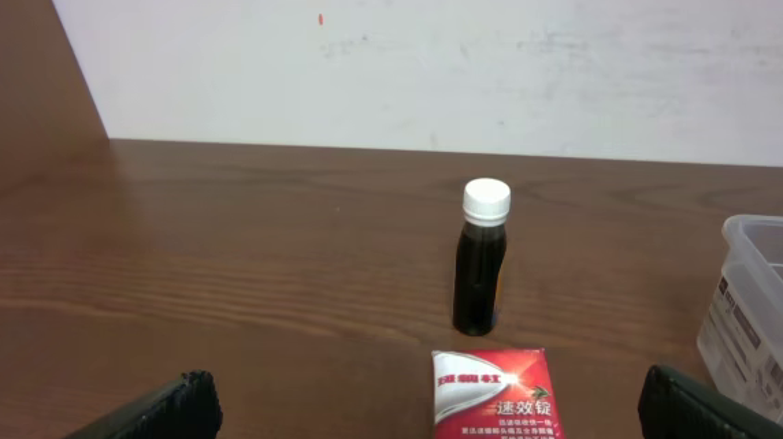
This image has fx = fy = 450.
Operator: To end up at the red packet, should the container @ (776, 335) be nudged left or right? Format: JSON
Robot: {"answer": "left"}
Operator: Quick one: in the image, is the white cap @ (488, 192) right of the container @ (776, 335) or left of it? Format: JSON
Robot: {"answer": "left"}
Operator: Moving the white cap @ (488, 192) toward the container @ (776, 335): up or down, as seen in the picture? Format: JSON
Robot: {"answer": "down"}
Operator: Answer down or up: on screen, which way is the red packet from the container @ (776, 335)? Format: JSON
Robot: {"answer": "down"}
